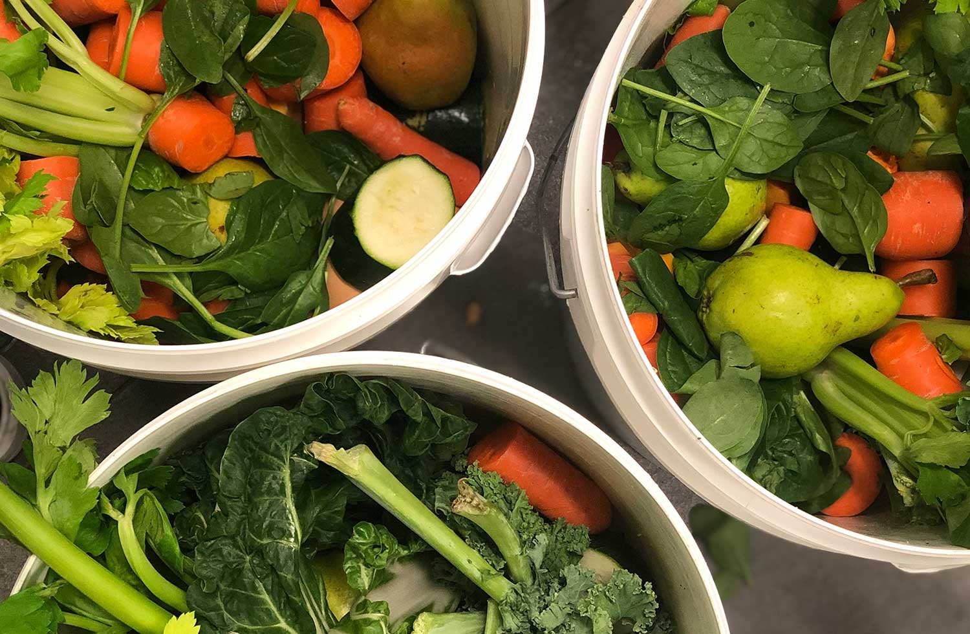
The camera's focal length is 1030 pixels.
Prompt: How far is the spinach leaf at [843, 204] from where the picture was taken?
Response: 49.9 cm from the camera.

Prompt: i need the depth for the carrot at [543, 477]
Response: It's 51.4 cm away.

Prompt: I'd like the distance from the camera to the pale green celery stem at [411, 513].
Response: 46.4 cm or so.

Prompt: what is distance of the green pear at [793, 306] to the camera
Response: Maybe 47.7 cm.

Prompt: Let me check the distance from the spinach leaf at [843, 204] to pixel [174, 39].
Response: It's about 32.8 cm.

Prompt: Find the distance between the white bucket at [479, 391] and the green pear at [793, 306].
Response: 15.2 cm or so.

